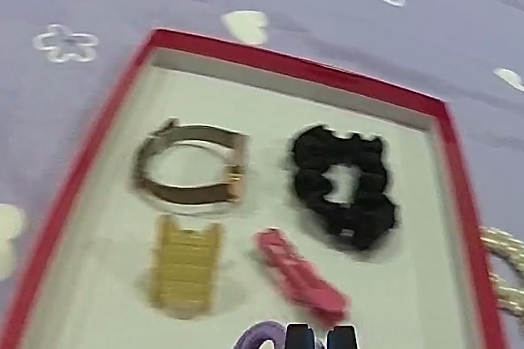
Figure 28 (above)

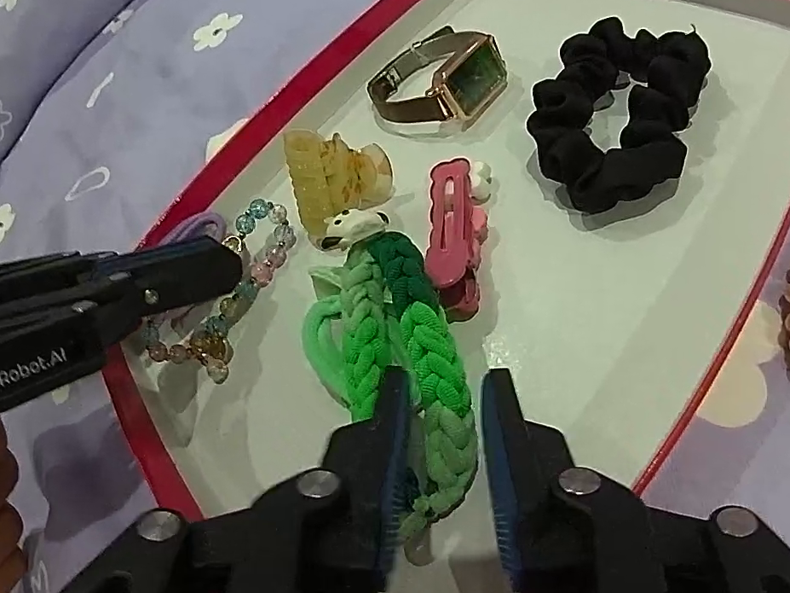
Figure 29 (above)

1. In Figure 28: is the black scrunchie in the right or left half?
right
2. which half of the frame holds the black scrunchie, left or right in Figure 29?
right
